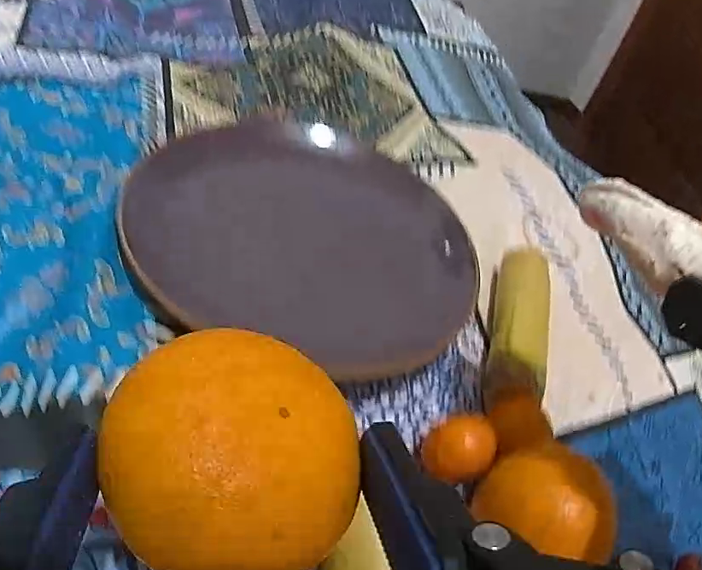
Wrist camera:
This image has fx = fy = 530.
1. Do you think pixel 225,551 or the bare purple plate located at 300,261 is closer to the camera?
pixel 225,551
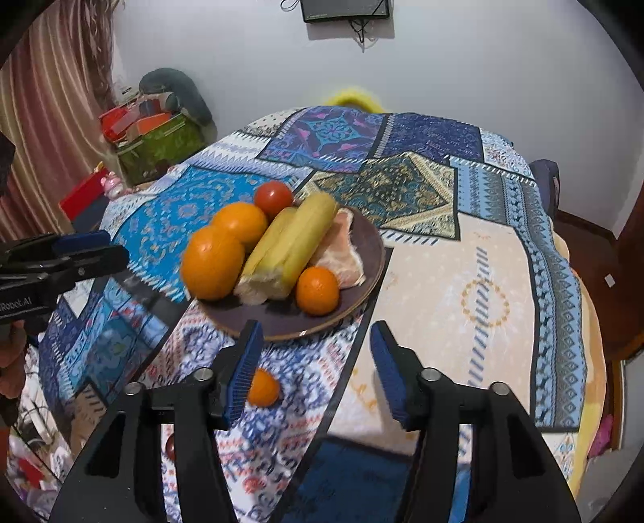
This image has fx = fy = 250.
2. Do you think the red tomato located at 273,198 or the quilt located at 463,274 is closer to the camera?
quilt
